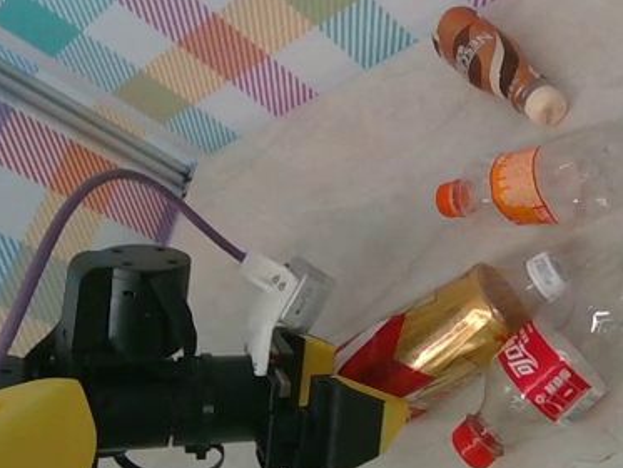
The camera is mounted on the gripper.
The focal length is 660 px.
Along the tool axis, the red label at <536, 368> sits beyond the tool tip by 0.222 meters.
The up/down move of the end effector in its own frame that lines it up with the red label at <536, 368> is 0.205 meters down.
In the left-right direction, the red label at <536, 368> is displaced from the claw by 0.074 meters right.
